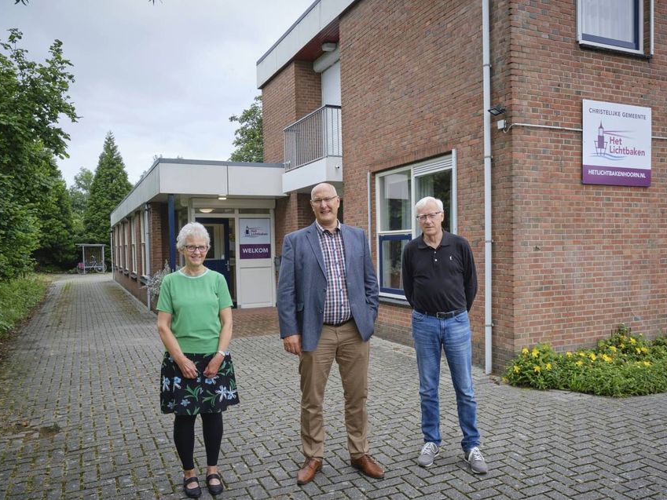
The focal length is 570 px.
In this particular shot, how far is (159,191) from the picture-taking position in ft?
39.6

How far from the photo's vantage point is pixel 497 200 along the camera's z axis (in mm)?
6675

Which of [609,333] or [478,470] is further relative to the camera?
[609,333]

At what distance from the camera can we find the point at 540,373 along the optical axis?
19.8 ft

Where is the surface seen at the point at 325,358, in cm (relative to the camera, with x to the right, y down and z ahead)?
(-5, 73, 385)

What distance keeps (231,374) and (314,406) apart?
1.97ft

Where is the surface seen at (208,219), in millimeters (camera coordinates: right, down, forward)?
(-3153, -775, 14468)

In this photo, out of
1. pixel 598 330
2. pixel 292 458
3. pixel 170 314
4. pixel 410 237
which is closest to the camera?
pixel 170 314

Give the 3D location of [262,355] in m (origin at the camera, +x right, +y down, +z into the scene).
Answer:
(-1.04, 1.55, 8.34)

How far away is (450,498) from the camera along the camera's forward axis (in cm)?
352

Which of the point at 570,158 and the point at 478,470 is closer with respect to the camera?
the point at 478,470

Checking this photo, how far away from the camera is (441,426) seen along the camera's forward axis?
485 cm

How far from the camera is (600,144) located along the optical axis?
681cm

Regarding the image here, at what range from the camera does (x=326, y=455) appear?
4286mm

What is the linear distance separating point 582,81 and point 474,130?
1391 mm

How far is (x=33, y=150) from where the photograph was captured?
12.4 meters

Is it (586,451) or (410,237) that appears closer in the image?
(586,451)

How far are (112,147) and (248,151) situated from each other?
30.8 meters

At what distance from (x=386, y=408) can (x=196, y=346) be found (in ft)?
8.09

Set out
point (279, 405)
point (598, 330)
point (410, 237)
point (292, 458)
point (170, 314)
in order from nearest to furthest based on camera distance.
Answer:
point (170, 314) → point (292, 458) → point (279, 405) → point (598, 330) → point (410, 237)

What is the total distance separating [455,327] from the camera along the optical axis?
402 centimetres

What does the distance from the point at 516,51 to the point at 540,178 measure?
1.48 m

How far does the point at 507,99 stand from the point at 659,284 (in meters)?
3.26
